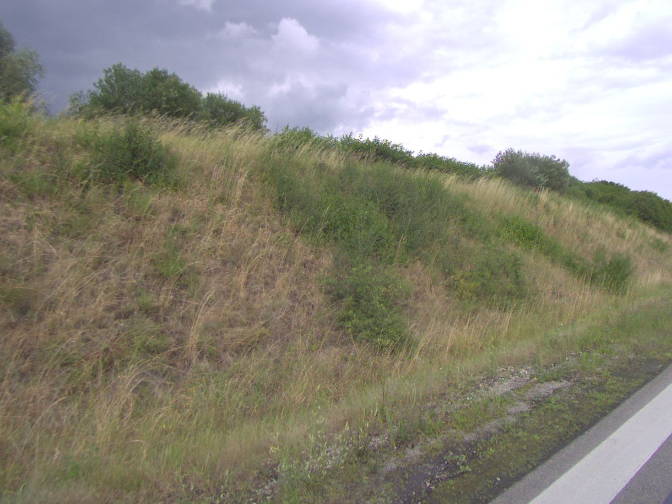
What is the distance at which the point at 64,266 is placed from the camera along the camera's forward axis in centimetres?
604

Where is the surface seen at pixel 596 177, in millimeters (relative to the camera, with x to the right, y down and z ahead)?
(35571, -9770, 61265)

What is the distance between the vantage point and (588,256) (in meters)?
18.9

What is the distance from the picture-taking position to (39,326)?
5.21m

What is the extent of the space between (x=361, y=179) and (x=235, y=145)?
3.42 meters

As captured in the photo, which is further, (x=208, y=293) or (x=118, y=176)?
(x=118, y=176)

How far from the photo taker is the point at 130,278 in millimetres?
6434

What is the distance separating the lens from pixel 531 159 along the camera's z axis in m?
49.8

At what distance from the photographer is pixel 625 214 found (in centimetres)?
4092

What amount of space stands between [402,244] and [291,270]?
3.46 metres

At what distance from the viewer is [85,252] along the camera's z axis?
21.0ft

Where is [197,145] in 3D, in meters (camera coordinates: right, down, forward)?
(-3.41, -2.54, 11.25)

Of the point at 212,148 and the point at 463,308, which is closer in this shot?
the point at 463,308

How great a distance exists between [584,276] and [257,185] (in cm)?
1174

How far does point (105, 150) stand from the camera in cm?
841

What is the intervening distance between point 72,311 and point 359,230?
15.4 feet

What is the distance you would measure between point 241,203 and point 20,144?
12.6 feet

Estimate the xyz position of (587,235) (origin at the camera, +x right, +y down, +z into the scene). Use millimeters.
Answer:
(12092, -795, 21641)

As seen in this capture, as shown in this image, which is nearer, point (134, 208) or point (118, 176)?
point (134, 208)

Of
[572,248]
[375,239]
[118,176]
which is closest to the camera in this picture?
[118,176]

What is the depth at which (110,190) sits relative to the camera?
7822 millimetres

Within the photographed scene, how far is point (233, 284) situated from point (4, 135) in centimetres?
483

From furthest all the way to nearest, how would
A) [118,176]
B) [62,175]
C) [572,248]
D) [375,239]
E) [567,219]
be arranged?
[567,219] → [572,248] → [375,239] → [118,176] → [62,175]
